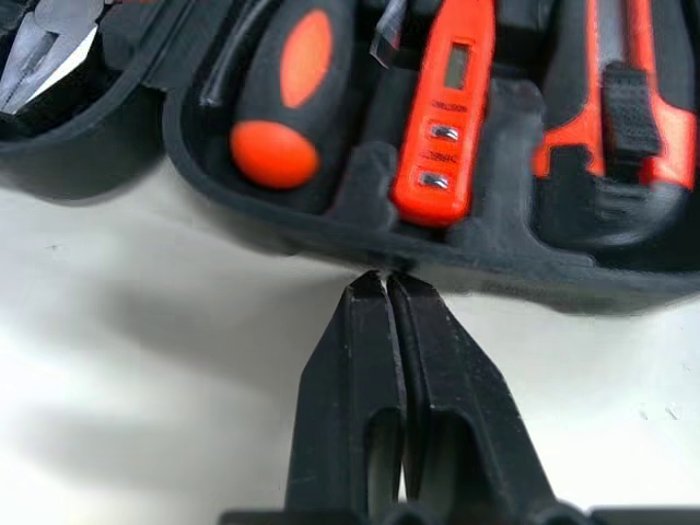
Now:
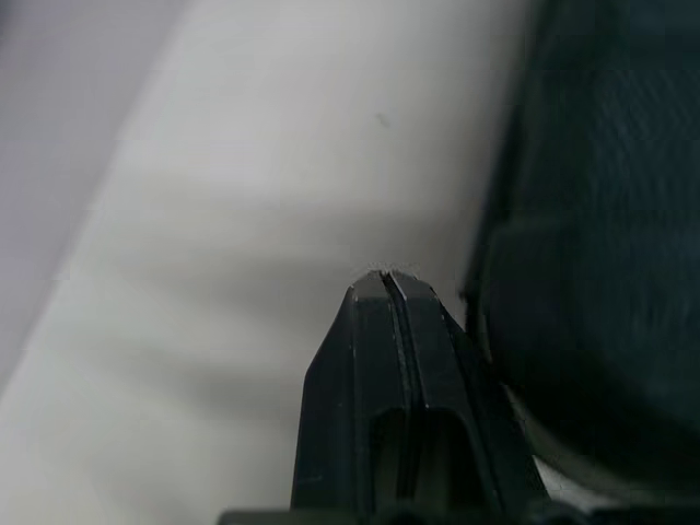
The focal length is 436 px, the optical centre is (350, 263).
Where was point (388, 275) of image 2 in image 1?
on the gripper
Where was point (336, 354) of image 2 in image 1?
on the gripper
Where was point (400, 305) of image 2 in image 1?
on the gripper
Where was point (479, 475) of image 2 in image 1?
on the gripper
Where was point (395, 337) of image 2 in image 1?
on the gripper
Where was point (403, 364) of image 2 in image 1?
on the gripper
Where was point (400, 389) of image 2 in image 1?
on the gripper
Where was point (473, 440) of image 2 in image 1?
on the gripper
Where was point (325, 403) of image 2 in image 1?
on the gripper
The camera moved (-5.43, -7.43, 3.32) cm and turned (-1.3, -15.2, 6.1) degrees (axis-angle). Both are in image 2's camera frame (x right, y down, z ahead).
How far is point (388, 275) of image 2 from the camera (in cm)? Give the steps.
Match in image 1: it moves with the camera, so can't triangulate
Estimated depth ≈ 8.7 cm
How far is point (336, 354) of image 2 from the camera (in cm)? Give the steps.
Match in image 1: it moves with the camera, so can't triangulate
Estimated depth ≈ 6.8 cm
